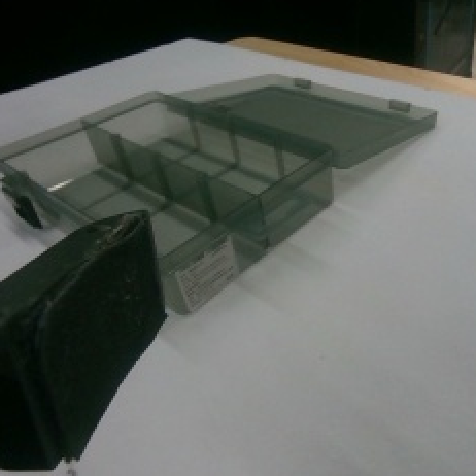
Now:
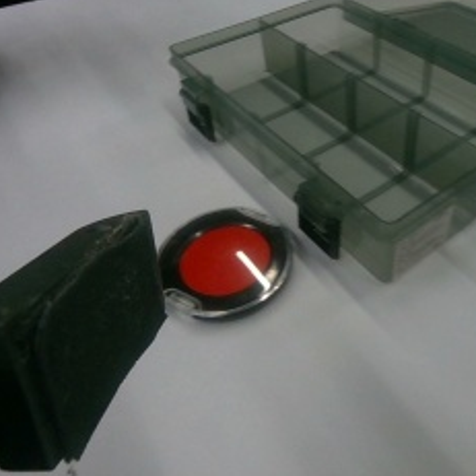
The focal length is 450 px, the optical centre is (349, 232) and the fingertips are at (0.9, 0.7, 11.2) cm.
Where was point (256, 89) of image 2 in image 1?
[88, 179]
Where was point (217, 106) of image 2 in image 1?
[35, 196]
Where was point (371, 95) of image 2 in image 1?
[174, 168]
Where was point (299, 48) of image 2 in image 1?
[115, 139]
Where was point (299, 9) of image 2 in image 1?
[121, 107]
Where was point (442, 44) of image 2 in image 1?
[236, 118]
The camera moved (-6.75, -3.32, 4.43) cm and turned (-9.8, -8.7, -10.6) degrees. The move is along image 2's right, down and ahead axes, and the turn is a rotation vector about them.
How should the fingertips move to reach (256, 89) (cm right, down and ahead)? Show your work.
Match in image 1: (88, 179)
Lens distortion: small
With the camera's turn undone = (88, 179) rotated by (9.8, 8.7, 10.6) degrees = (184, 65)
Parallax in x = 184 − 256 = -72 px
Pixels from centre = 184 − 349 = -165 px
Depth = (focal length × move right − pixels from centre × move ahead) / parallax = (450 × (-6.75) − (-165) × 4.43) / (-72) = (-3037.5 − (-730.95)) / (-72) = -2306.55 / (-72) = 32.0 cm
Right of the camera = (x − centre x) × depth / focal length = (256 − 349) × 32.0 / 450 = -6.6 cm
Down from the camera = (y − centre y) × depth / focal length = (89 − 232) × 32.0 / 450 = -10.2 cm
Offset = (right, down, depth) − fingertips = (-6.6, -10.2, 32.0) − (0.9, 0.7, 11.2) = (-7.5, -10.9, 20.8) cm
Between the fingers? no
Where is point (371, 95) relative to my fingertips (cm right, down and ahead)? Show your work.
Match in image 1: (174, 168)
Lens distortion: small
With the camera's turn undone = (174, 168) rotated by (9.8, 8.7, 10.6) degrees = (264, 66)
Parallax in x = 264 − 371 = -107 px
Pixels from centre = 264 − 349 = -85 px
Depth = (focal length × move right − pixels from centre × move ahead) / parallax = (450 × (-6.75) − (-85) × 4.43) / (-107) = (-3037.5 − (-376.55)) / (-107) = -2660.95 / (-107) = 24.9 cm
Right of the camera = (x − centre x) × depth / focal length = (371 − 349) × 24.9 / 450 = 1.2 cm
Down from the camera = (y − centre y) × depth / focal length = (95 − 232) × 24.9 / 450 = -7.6 cm
Offset = (right, down, depth) − fingertips = (1.2, -7.6, 24.9) − (0.9, 0.7, 11.2) = (0.3, -8.3, 13.7) cm
Between the fingers? no
